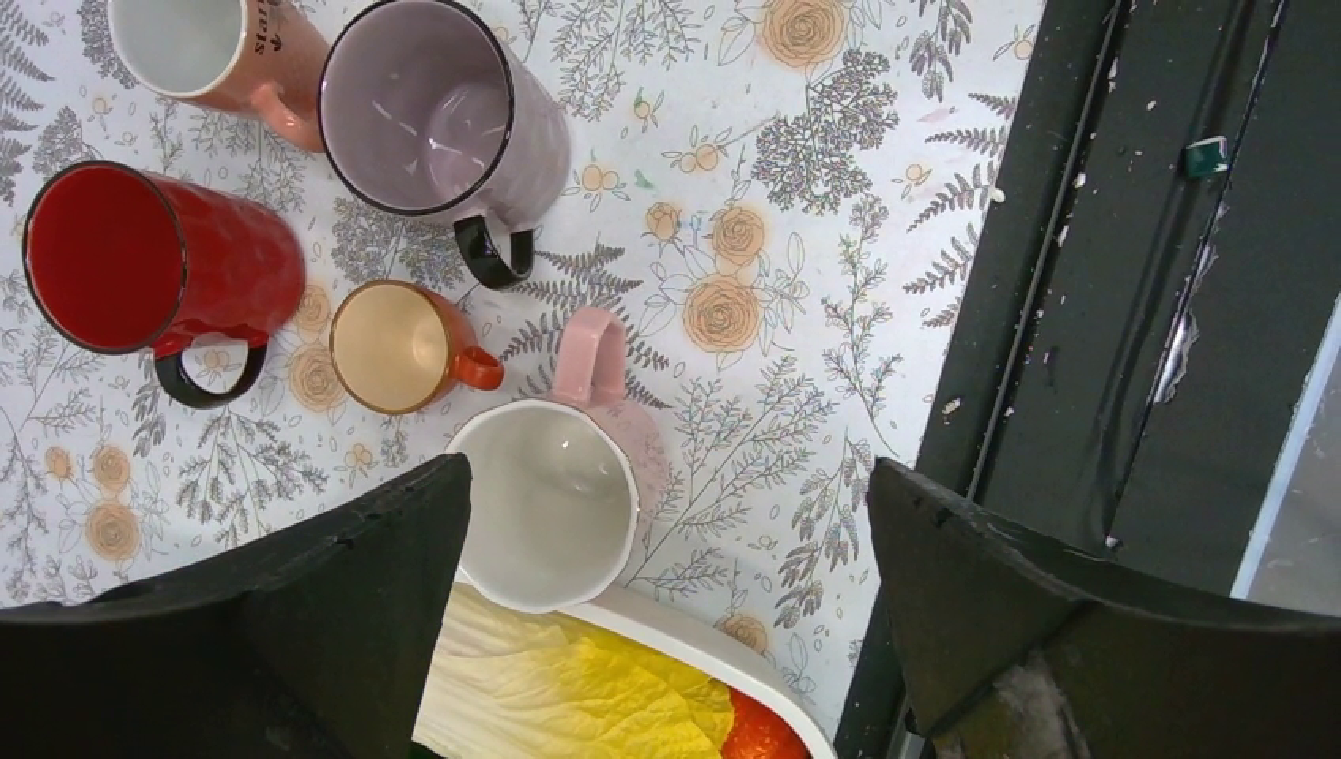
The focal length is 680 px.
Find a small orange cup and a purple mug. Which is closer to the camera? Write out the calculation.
Small orange cup: at (396, 345), depth ≈ 32.7 cm
Purple mug: at (437, 119), depth ≈ 36.0 cm
Comparison: 32.7 < 36.0
Answer: small orange cup
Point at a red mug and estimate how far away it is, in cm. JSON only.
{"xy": [151, 252], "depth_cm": 36.9}
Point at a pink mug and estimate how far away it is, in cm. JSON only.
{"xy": [555, 495], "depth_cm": 35.9}
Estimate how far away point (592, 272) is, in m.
0.36
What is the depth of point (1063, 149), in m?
0.32
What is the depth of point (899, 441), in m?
0.34
